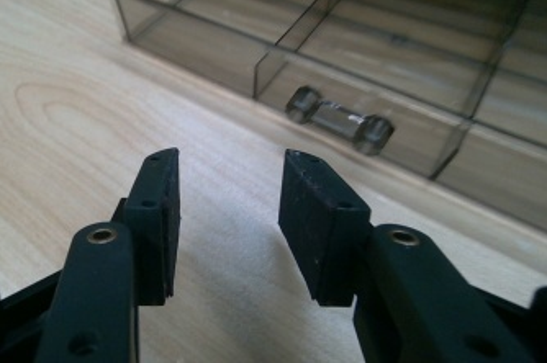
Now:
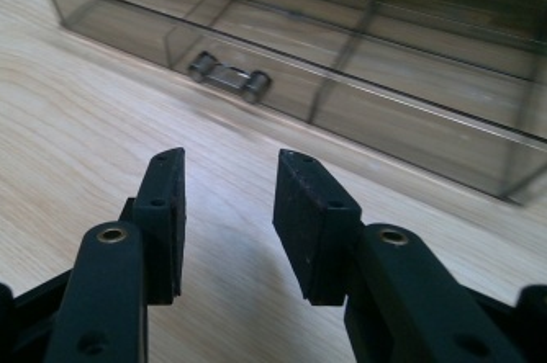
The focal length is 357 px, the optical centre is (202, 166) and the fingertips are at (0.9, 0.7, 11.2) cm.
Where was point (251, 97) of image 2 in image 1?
[368, 147]
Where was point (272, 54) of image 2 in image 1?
[394, 95]
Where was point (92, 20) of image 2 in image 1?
[160, 35]
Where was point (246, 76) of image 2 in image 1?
[359, 119]
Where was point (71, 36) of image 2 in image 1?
[137, 54]
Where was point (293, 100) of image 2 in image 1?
[417, 152]
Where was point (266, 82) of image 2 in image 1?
[388, 131]
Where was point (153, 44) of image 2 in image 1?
[233, 69]
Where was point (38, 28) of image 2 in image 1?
[100, 43]
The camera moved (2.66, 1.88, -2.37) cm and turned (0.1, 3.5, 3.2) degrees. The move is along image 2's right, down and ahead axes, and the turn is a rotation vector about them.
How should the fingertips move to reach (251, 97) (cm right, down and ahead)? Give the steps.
Same point in image 1: (368, 147)
Lens distortion: small
Without the rotation = (368, 147) rotated by (-0.1, -3.5, -3.2) degrees = (341, 140)
Parallax in x = 341 - 251 = 90 px
Pixels from centre = 341 - 202 = 139 px
Depth = (focal length * move right - pixels from centre * move ahead) / parallax = (357 * 2.66 - 139 * (-2.37)) / 90 = (949.62 - (-329.43)) / 90 = 1279.05 / 90 = 14.2 cm
Right of the camera = (x - centre x) * depth / focal length = (251 - 202) * 14.2 / 357 = 1.9 cm
Down from the camera = (y - centre y) * depth / focal length = (97 - 166) * 14.2 / 357 = -2.7 cm
From the fingertips = (right, down, depth) - fingertips = (1.9, -2.7, 14.2) - (0.9, 0.7, 11.2) = (1.0, -3.4, 3.0) cm
Is that point where the fingertips would close? no
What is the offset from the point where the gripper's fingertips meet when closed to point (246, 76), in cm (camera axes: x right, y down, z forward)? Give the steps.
Same point in image 1: (359, 119)
Lens distortion: small
Without the rotation = (359, 119) rotated by (-0.1, -3.5, -3.2) degrees = (331, 113)
Parallax in x = 331 - 246 = 85 px
Pixels from centre = 331 - 202 = 129 px
Depth = (focal length * move right - pixels from centre * move ahead) / parallax = (357 * 2.66 - 129 * (-2.37)) / 85 = (949.62 - (-305.73)) / 85 = 1255.35 / 85 = 14.8 cm
Right of the camera = (x - centre x) * depth / focal length = (246 - 202) * 14.8 / 357 = 1.8 cm
Down from the camera = (y - centre y) * depth / focal length = (76 - 166) * 14.8 / 357 = -3.7 cm
From the fingertips = (right, down, depth) - fingertips = (1.8, -3.7, 14.8) - (0.9, 0.7, 11.2) = (0.9, -4.4, 3.6) cm
Is that point where the fingertips would close? no
